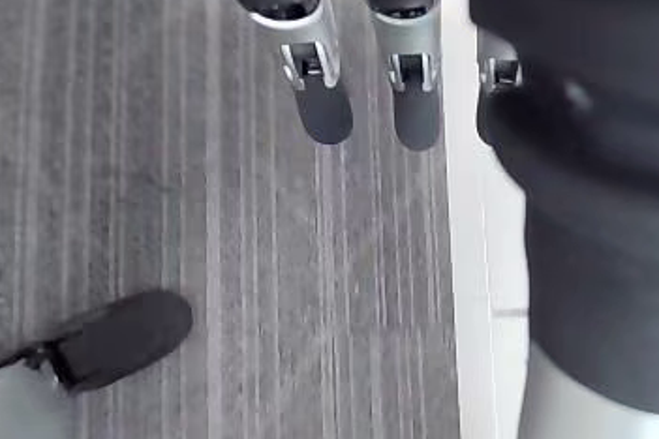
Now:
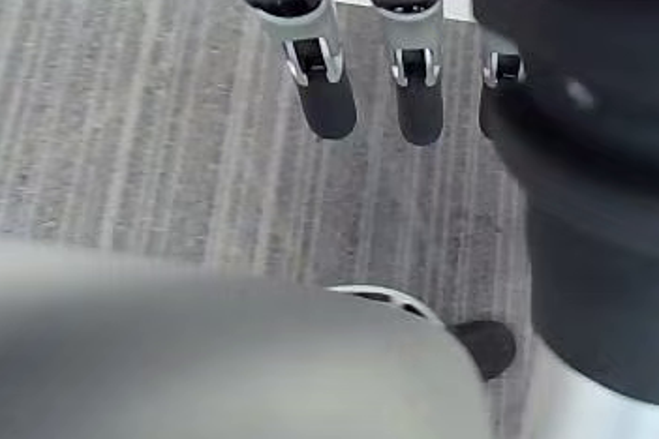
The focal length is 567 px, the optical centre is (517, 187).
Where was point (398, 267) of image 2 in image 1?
[20, 243]
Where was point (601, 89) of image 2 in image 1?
on the gripper
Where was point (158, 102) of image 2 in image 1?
out of view
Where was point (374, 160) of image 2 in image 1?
out of view
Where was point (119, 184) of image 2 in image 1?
out of view
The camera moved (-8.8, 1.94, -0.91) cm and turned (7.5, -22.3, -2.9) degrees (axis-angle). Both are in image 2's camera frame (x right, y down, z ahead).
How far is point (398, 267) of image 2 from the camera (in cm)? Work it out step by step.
In image 1: (20, 243)
Lens distortion: small
With the camera's turn undone = (20, 243) rotated by (-7.5, 22.3, 2.9) degrees = (315, 285)
Disparity in x = 315 - 398 = -83 px
Pixels from centre = 315 - 517 = -202 px
Depth = (focal length * move right - pixels from centre * move ahead) / disparity = (567 * (-8.8) - (-202) * (-0.91)) / (-83) = (-4989.6 - 183.82) / (-83) = -5173.42 / (-83) = 62.3 cm
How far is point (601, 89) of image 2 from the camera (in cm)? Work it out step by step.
In image 1: it moves with the camera, so can't triangulate
Depth ≈ 5.6 cm
